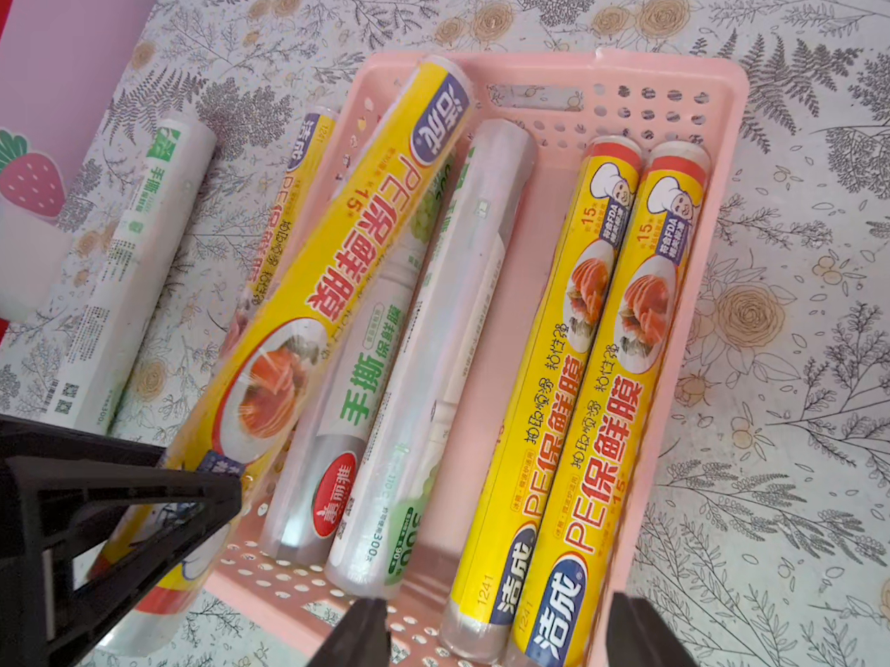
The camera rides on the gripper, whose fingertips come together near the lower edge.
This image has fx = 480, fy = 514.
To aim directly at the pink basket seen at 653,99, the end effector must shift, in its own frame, up.
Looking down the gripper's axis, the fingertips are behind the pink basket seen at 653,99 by 0.257 metres.
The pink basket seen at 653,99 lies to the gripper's right.
